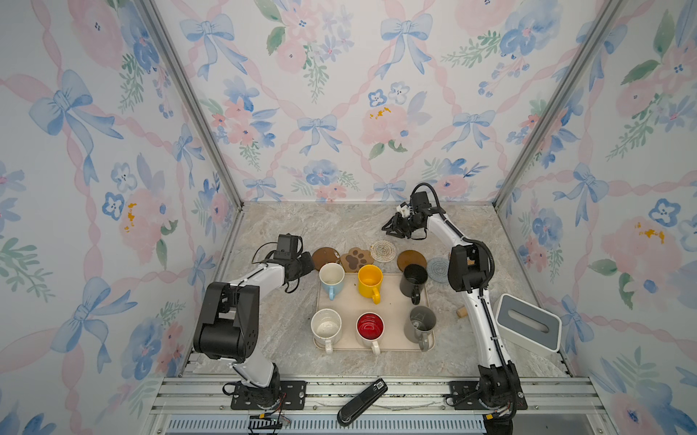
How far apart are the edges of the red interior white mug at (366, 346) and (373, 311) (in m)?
0.097
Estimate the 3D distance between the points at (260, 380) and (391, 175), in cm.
88.0
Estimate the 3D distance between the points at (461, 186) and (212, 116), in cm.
102.6
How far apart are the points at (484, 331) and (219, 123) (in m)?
1.068
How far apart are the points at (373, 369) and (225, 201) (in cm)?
89.7
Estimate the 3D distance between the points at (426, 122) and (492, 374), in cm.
81.4
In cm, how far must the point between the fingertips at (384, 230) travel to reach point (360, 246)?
12.3
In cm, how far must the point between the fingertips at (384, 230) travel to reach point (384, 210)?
12.9
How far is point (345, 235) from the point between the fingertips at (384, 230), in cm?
16.1
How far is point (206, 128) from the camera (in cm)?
95.8
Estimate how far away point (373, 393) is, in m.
0.728
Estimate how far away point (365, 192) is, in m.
1.221
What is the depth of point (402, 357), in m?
0.820
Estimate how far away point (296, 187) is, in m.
1.199
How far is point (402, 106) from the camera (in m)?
0.933
